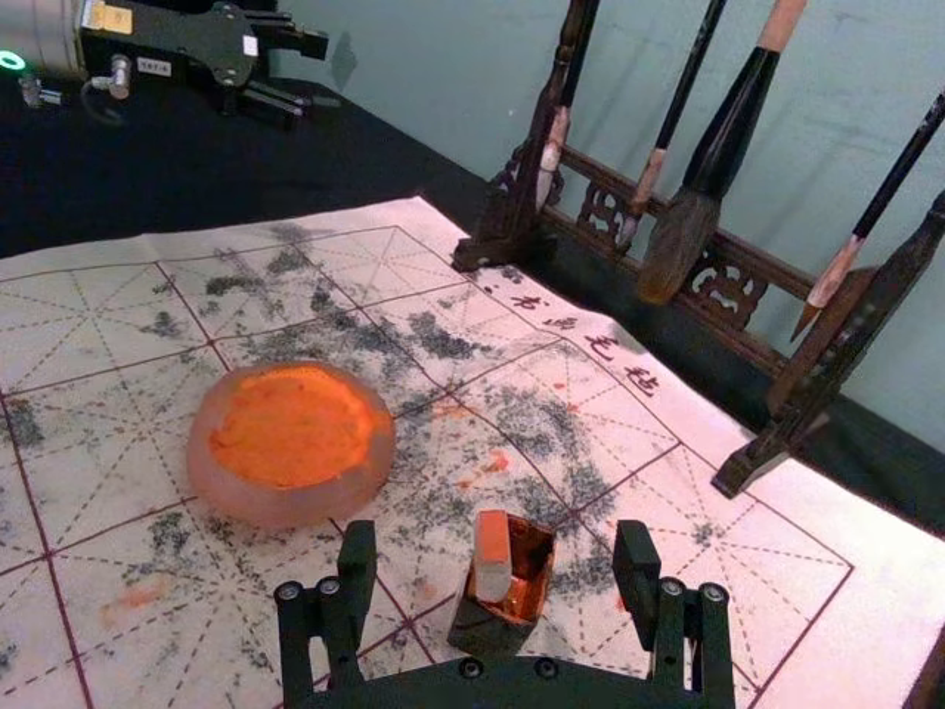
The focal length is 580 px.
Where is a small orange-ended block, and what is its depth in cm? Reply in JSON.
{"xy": [493, 545], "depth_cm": 17.6}
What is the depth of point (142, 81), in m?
0.352
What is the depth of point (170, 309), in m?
0.351
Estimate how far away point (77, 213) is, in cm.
41.8
